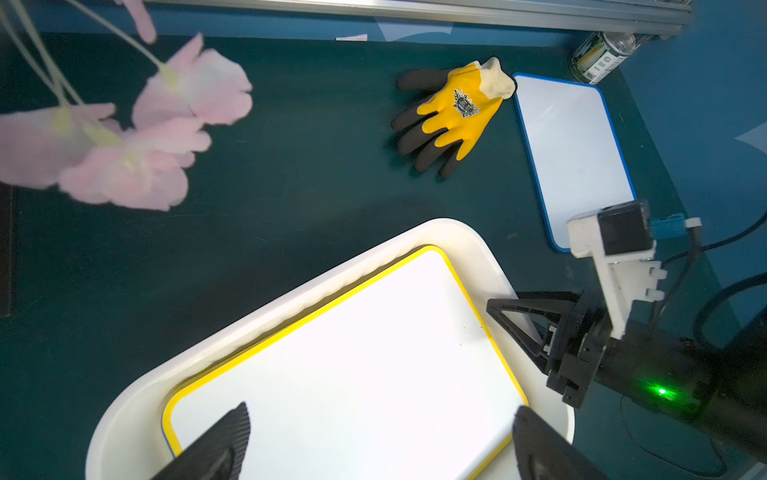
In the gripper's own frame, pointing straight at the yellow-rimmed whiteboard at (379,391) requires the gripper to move down.
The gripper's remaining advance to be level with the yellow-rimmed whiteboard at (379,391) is 12.5 cm.
